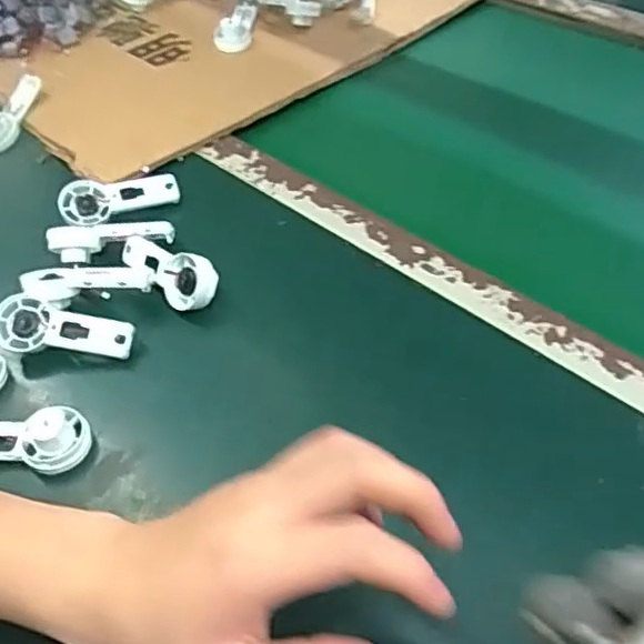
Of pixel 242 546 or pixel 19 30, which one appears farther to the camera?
pixel 19 30

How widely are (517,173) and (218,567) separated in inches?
17.99

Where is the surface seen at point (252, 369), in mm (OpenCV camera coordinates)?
(-48, 33, 462)

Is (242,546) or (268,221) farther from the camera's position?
(268,221)

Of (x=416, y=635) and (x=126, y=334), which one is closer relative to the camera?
(x=416, y=635)

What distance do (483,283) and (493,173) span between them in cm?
16.1

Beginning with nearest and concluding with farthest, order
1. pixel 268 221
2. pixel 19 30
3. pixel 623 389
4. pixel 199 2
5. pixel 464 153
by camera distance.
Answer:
pixel 623 389
pixel 268 221
pixel 464 153
pixel 19 30
pixel 199 2

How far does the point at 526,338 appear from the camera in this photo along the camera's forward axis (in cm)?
45.0

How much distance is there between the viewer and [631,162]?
57.5 cm

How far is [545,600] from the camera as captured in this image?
221 millimetres

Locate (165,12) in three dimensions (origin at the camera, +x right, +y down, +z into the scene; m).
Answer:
(-0.196, -0.388, 0.833)

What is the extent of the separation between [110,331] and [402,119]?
1.279 ft

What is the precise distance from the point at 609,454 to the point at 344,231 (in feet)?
0.853

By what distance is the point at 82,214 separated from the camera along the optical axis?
1.788 ft

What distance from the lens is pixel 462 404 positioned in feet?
1.402

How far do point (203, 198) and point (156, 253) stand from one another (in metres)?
0.104

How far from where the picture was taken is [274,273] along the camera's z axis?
0.508 meters

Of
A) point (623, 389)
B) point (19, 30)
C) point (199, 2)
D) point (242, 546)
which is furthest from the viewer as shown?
point (199, 2)

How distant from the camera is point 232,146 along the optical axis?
0.634 metres

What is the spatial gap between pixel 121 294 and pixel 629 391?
1.142 ft

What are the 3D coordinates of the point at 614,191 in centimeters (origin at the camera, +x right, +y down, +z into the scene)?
(24.2, -10.8, 54.9)

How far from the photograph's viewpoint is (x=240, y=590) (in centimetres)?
24.5

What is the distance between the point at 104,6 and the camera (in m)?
0.843
